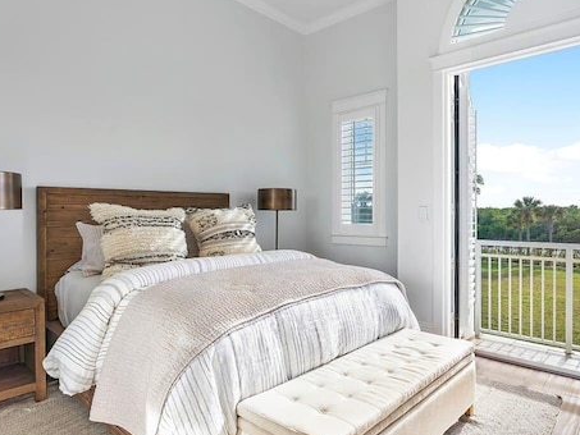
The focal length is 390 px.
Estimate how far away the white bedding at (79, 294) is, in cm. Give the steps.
Opposite edges: (98, 274), (63, 327)
Physical size ~ 40.0 cm
Apparent size = sqrt((98 - 63)**2 + (327 - 274)**2) = 64 px
Depth = focal length * physical size / apparent size = 390 * 40.0 / 64 = 243.8 cm
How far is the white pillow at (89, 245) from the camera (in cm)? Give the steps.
Opposite edges: (88, 223), (91, 275)
Physical size ~ 35.4 cm
Apparent size = sqrt((91 - 88)**2 + (275 - 223)**2) = 52 px
Depth = focal length * physical size / apparent size = 390 * 35.4 / 52 = 265.5 cm
